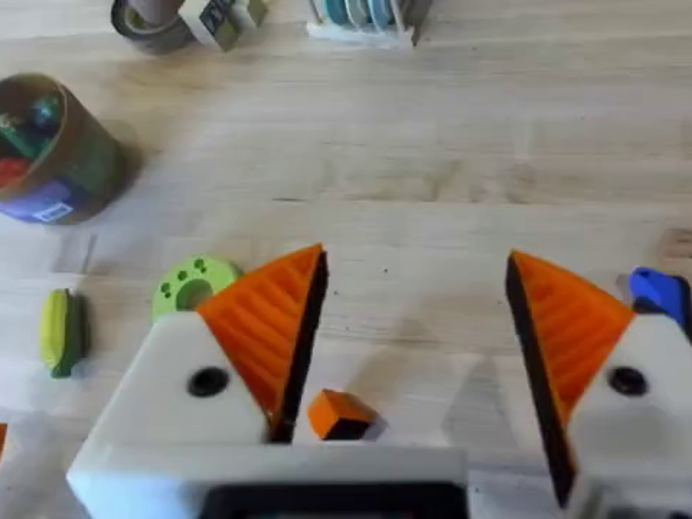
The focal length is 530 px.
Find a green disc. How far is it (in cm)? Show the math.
Position in the image: (205, 274)
Edge pixels: (151, 311), (223, 261)
Apparent span = sqrt((223 - 151)^2 + (311 - 261)^2) = 88 px
Actual span ≈ 8.7 cm
Depth = focal length * actual span / apparent span = 530 * 8.7 / 88 = 52.4 cm
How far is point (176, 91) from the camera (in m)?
0.612
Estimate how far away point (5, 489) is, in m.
0.478
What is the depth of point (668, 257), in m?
0.432
